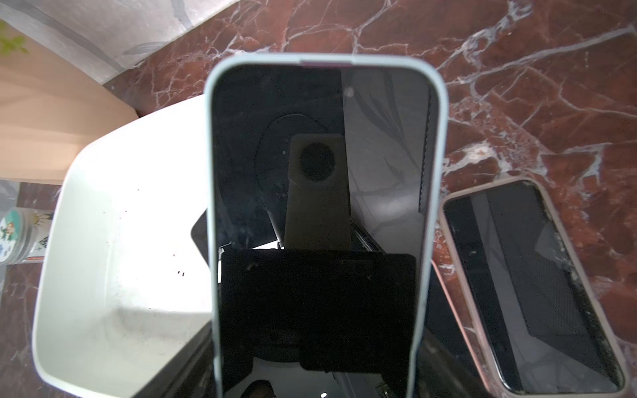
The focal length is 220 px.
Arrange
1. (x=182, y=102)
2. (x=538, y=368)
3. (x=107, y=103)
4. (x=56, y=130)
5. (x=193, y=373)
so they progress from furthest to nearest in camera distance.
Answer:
(x=107, y=103), (x=56, y=130), (x=182, y=102), (x=538, y=368), (x=193, y=373)

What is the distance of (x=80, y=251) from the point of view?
32.4 cm

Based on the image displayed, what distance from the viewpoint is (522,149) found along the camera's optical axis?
0.657 feet

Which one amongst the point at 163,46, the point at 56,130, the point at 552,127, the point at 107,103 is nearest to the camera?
the point at 552,127

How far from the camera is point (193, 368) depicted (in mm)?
69

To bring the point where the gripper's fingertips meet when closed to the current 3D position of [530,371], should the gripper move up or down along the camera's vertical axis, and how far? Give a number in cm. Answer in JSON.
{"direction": "down", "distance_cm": 7.2}

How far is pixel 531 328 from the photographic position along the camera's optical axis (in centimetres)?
17.5

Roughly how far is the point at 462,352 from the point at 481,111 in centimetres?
20.4

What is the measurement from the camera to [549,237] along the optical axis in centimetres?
18.0

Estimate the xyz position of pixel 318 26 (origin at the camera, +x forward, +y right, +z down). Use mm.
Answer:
(302, 9, -219)

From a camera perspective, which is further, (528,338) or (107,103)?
(107,103)

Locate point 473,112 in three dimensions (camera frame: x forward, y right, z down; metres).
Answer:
(0.219, 0.159, -0.080)

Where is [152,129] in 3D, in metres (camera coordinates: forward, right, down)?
(0.293, -0.208, -0.087)

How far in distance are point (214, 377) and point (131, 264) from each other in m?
0.370

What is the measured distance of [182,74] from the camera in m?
0.391

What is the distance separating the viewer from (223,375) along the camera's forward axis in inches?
2.86

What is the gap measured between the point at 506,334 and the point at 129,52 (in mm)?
715

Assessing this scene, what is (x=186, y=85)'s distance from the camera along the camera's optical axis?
0.381 meters

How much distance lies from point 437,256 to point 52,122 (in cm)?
48.1

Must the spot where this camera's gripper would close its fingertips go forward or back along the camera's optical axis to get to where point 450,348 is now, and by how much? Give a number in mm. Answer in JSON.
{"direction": "forward", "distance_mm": 94}

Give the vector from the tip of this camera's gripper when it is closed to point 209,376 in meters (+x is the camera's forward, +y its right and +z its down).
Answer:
(-0.019, -0.035, 0.005)

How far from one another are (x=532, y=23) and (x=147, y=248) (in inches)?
20.82

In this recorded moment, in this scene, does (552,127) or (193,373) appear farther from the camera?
(552,127)

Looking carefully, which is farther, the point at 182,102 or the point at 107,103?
the point at 107,103

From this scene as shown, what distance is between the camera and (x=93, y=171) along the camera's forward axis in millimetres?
336

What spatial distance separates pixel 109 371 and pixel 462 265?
38.6 cm

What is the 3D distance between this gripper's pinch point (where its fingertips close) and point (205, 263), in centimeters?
24.2
